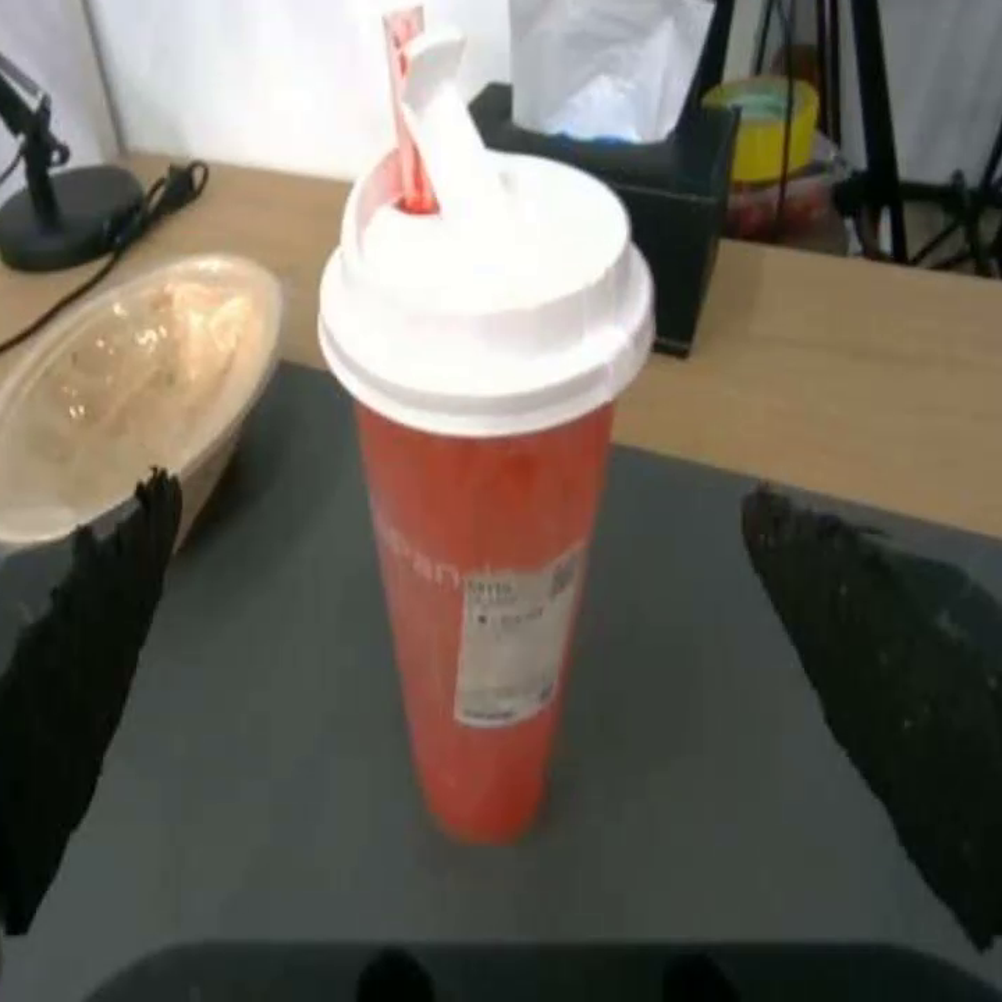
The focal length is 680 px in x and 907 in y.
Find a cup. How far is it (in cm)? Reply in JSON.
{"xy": [484, 356], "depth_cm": 15.5}
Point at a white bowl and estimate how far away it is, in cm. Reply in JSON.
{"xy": [146, 380], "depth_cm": 43.7}
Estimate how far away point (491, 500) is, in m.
0.17
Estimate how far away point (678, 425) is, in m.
0.43
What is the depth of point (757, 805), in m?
0.28
